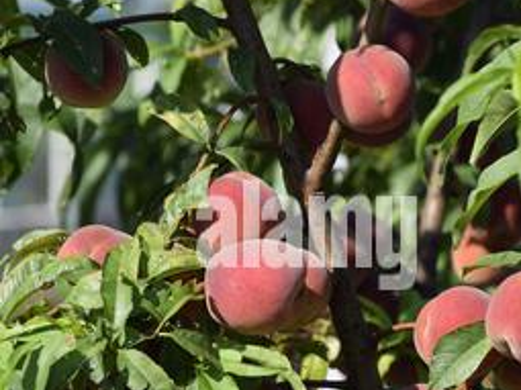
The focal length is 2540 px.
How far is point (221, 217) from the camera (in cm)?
166.9
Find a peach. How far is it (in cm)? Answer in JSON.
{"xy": [266, 286], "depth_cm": 161.0}
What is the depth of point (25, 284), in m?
1.646
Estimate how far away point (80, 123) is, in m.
2.140
